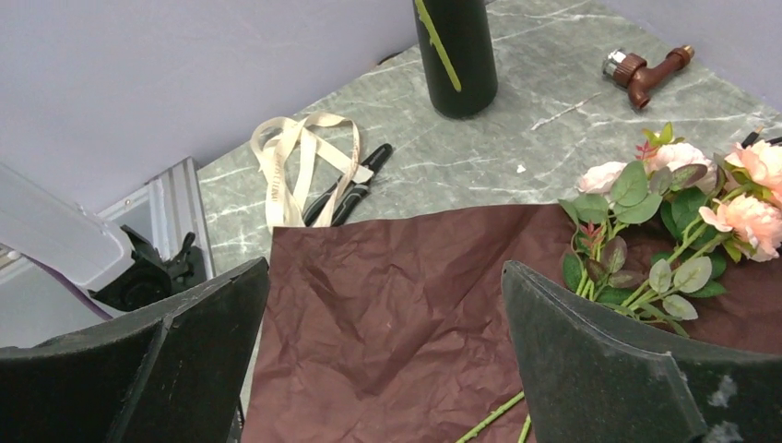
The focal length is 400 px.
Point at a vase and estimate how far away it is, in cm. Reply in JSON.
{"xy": [452, 22], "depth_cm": 45.6}
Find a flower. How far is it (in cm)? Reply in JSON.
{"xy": [601, 175], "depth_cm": 41.6}
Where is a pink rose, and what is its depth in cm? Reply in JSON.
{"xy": [680, 154], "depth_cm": 39.7}
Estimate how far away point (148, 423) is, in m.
0.080
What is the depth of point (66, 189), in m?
0.667
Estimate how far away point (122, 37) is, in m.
0.538
